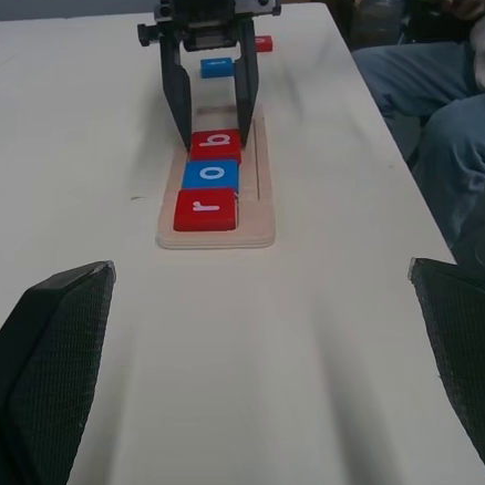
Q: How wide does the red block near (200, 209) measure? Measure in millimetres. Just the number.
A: 32
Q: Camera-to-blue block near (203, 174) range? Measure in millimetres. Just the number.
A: 259
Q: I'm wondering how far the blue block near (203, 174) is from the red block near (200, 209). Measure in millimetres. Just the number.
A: 36
